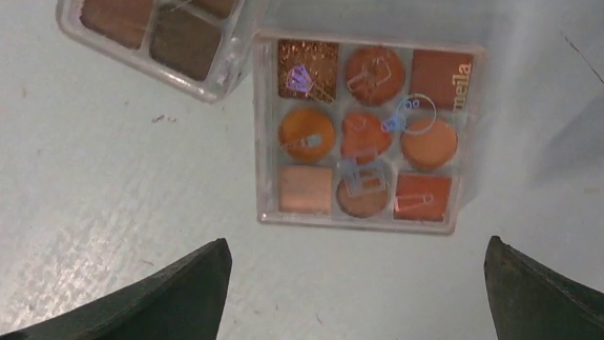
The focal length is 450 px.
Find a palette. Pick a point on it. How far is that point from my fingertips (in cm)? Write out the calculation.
Where the fingertips would meet: pixel (354, 250), depth ~ 14.9 cm
Palette: pixel (367, 104), depth ~ 14.8 cm
Forward = object depth - fingertip depth = 14.8 - 14.9 = -0.1 cm
Right of the fingertips ~ 0.4 cm
Down from the fingertips ~ -4.8 cm
Straight-line distance = sqrt(forward**2 + right**2 + down**2) = sqrt((-0.1)**2 + 0.4**2 + (-4.8)**2) = 4.8 cm
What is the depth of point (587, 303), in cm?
9.2
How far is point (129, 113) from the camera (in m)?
0.153
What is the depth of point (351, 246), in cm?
17.7
